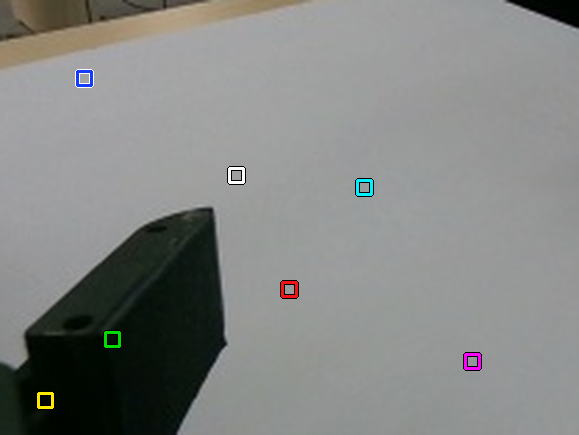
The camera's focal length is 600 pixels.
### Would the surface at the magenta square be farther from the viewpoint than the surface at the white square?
No.

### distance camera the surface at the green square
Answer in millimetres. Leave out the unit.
71

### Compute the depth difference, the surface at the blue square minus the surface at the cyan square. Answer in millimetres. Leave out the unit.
94

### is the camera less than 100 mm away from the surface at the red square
No.

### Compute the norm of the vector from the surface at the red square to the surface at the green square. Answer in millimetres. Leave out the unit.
210

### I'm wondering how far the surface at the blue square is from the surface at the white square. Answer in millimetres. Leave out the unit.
156

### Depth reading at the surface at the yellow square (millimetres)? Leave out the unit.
73

